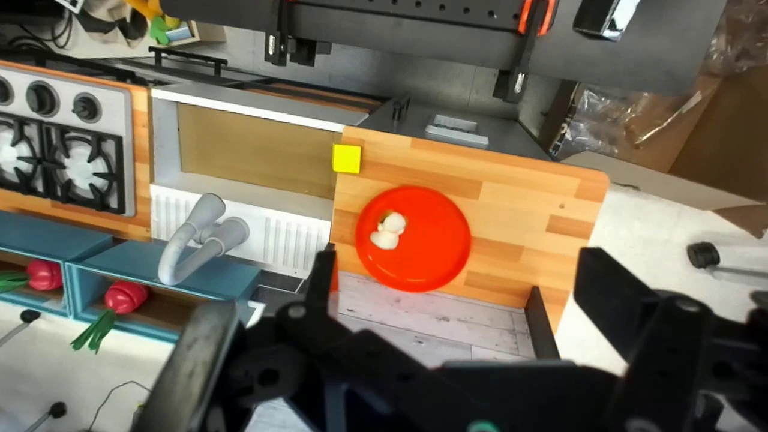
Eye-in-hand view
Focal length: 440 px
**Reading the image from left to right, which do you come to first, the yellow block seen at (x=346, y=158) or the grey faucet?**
the grey faucet

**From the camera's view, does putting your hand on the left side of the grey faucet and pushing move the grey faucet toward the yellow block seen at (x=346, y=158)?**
yes

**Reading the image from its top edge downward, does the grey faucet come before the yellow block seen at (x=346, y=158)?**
no

